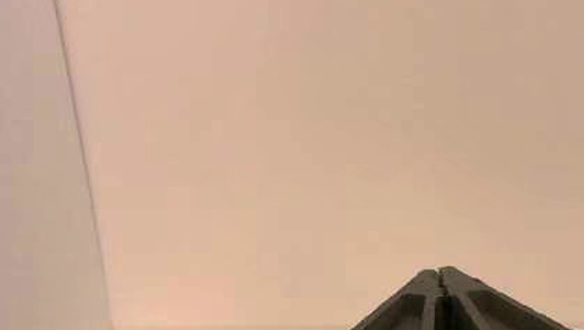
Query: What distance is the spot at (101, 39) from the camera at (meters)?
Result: Roughly 0.536 meters
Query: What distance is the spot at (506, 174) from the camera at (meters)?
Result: Roughly 0.531 meters
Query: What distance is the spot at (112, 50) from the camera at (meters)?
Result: Roughly 0.538 meters
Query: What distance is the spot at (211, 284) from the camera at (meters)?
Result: Roughly 0.611 meters
